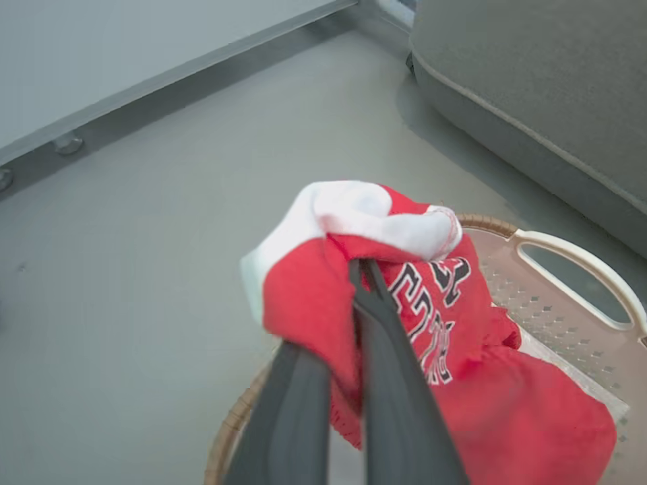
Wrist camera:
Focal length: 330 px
Query: Depth order question: does the wall rail located at (x=107, y=107) come after the point at (x=62, y=279) going away from the camera? Reply YES or NO.
Result: YES
Query: Which of these two is further from the camera: the point at (x=646, y=463), the point at (x=57, y=396)? Reply in plain English.
Result: Between the point at (x=646, y=463) and the point at (x=57, y=396), the one lying at greater depth is the point at (x=57, y=396).
Query: Which of these two is further from the camera: the point at (x=557, y=163), the point at (x=337, y=73)? Reply in plain English.
Result: Looking at the point at (x=557, y=163) and the point at (x=337, y=73), the one further back is the point at (x=337, y=73).
Query: I want to know how far the point at (x=568, y=111) is from the wall rail located at (x=107, y=107). Report lengths in centimetres. Roughly is fine. Reply in plain English.
Result: The distance separating the point at (x=568, y=111) and the wall rail located at (x=107, y=107) is roughly 54 centimetres.
